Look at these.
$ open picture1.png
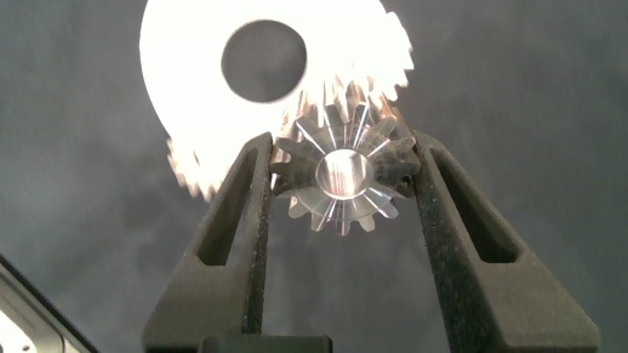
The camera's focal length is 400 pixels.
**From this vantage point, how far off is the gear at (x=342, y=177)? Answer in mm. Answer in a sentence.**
From the lens, the gear at (x=342, y=177) is about 109 millimeters away.

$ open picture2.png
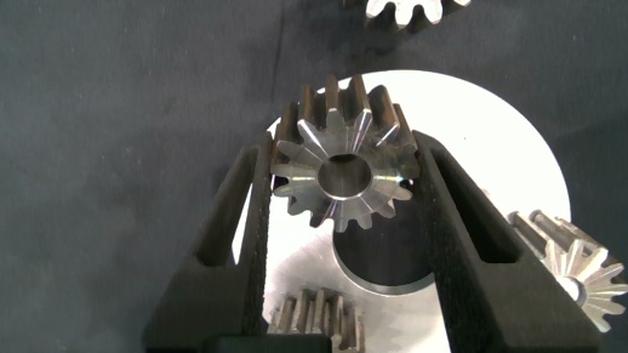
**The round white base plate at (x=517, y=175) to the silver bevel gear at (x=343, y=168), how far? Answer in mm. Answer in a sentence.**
The 3D distance between the round white base plate at (x=517, y=175) and the silver bevel gear at (x=343, y=168) comes to 72 millimeters.

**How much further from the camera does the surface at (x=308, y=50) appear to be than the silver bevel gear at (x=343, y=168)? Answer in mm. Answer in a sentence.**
The range offset of the surface at (x=308, y=50) beyond the silver bevel gear at (x=343, y=168) is 31 millimeters.

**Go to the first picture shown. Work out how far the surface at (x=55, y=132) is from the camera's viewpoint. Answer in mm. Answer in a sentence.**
Seen from the camera, the surface at (x=55, y=132) lies at a depth of 239 millimeters.

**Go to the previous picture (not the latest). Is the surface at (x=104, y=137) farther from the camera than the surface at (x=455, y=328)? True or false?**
true

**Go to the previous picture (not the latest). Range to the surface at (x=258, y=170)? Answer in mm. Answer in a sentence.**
Measured from the camera, the surface at (x=258, y=170) is 104 millimeters away.

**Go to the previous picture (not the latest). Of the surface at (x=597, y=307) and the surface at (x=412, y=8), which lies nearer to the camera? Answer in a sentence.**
Comparing how far the surface at (x=597, y=307) and the surface at (x=412, y=8) are from the camera, the nearer is the surface at (x=412, y=8).

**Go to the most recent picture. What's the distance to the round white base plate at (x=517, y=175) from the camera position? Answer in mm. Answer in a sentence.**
The distance between the camera and the round white base plate at (x=517, y=175) comes out to 148 millimeters.

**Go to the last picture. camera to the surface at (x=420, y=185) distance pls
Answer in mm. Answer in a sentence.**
Measured from the camera, the surface at (x=420, y=185) is 113 millimeters away.

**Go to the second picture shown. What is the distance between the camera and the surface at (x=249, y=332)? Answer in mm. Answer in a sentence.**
The surface at (x=249, y=332) lies at roughly 73 millimeters from the camera.

